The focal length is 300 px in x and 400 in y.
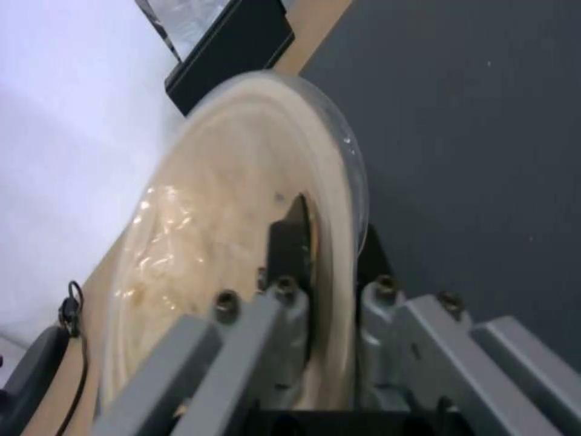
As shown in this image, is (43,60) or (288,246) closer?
(288,246)

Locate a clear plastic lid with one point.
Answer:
(242, 200)

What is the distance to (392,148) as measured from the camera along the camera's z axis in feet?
0.740

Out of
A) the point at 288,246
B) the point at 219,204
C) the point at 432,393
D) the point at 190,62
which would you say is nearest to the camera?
the point at 432,393

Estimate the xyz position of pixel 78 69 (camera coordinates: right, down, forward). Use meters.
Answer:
(-0.374, -0.195, 0.513)

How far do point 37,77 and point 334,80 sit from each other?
1.678 feet

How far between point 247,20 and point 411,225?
1.201 ft

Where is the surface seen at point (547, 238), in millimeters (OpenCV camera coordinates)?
(117, 7, 133)

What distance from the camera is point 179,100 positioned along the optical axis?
1.404ft

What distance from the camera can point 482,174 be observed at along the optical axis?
0.170m

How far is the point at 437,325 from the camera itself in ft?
0.257

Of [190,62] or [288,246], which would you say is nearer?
[288,246]

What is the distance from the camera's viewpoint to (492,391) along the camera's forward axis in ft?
0.202

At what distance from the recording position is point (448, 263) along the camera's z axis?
15.6 cm

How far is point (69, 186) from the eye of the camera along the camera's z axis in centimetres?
58.2

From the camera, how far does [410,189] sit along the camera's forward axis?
197 mm

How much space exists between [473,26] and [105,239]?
0.708 meters

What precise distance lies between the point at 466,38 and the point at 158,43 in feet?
1.694
